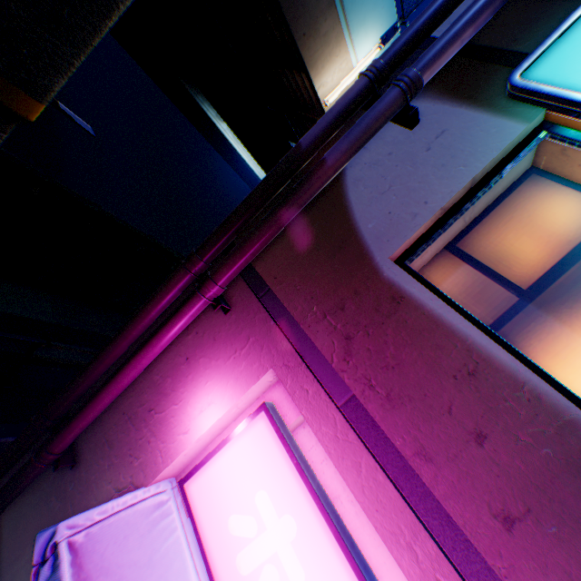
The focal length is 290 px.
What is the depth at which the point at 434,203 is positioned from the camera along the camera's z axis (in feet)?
7.83

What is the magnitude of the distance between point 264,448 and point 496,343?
6.23ft

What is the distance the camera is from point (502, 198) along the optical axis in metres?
2.76

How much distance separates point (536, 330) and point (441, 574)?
181 cm

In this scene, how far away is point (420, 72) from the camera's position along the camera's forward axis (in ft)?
8.15

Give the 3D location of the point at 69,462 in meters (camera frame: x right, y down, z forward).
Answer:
(-2.43, 1.89, 3.20)

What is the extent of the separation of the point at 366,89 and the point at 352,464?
3205 mm

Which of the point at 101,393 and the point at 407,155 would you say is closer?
the point at 407,155

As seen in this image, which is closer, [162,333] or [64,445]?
[162,333]

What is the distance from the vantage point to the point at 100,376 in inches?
128

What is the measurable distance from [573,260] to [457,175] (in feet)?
3.76

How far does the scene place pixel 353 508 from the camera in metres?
2.37

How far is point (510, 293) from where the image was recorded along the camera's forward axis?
8.09ft

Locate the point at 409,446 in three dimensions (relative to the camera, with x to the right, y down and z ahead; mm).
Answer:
(778, 1014, 1893)

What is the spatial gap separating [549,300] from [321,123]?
98.3 inches

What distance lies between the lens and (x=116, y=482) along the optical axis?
2912 mm

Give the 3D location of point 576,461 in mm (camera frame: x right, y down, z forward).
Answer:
(1511, 903, 1532)

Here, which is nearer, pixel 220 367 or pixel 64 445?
pixel 220 367

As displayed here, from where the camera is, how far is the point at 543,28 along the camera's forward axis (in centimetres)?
248

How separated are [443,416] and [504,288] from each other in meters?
1.35

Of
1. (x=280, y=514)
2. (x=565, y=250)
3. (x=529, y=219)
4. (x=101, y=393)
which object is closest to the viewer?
(x=280, y=514)

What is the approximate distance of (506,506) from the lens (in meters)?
1.60

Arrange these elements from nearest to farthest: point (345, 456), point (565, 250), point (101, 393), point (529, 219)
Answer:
point (345, 456) → point (565, 250) → point (529, 219) → point (101, 393)
